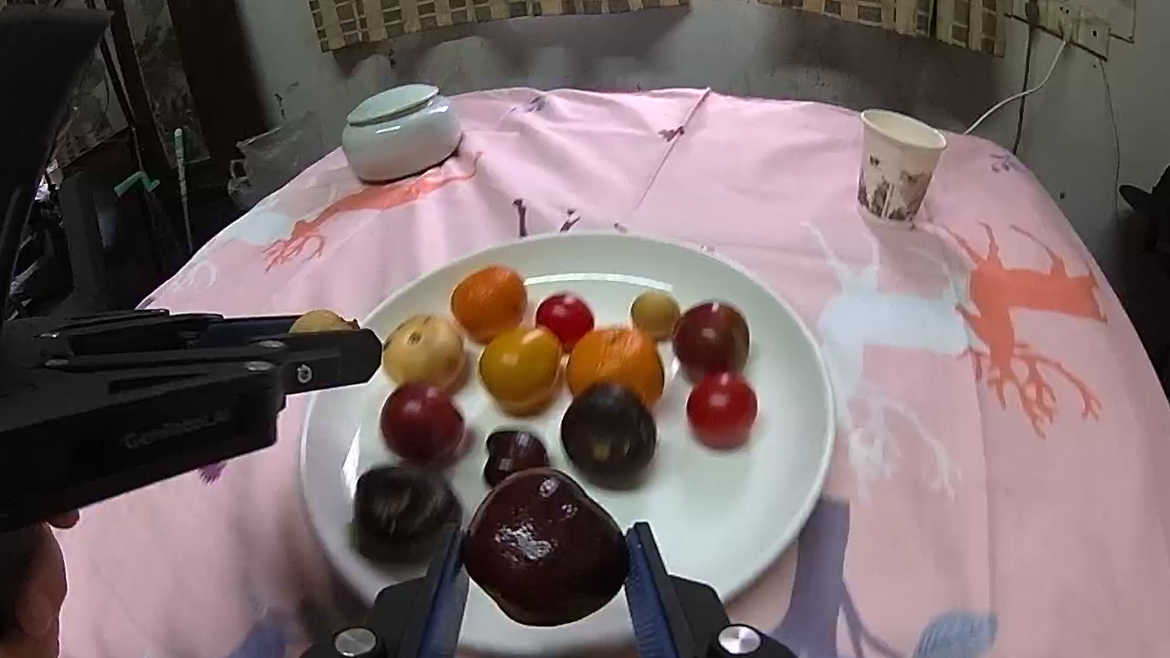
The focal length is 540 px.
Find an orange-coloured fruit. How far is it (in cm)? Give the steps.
Position in the image: (622, 355)
Opposite edges: (569, 357), (663, 372)
Apparent size = √((663 - 569)² + (372 - 357)²) = 95 px
True size ≈ 4.4 cm
Depth = focal length × true size / apparent size = 540 × 4.4 / 95 = 25.0 cm
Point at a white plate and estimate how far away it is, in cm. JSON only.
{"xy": [724, 513], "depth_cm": 21.5}
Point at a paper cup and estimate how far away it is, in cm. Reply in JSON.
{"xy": [904, 150], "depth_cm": 29.6}
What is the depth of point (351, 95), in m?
1.26
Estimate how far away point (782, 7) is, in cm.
68.8
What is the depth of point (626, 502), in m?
0.23
